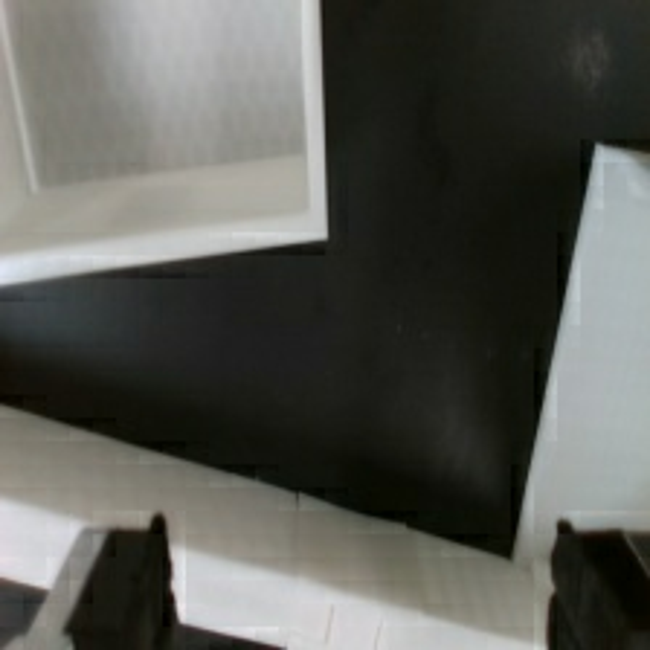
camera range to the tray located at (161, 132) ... 15.9 centimeters
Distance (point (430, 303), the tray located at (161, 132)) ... 10.7 centimeters
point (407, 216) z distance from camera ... 17.5 centimeters
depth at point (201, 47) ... 15.4 centimeters
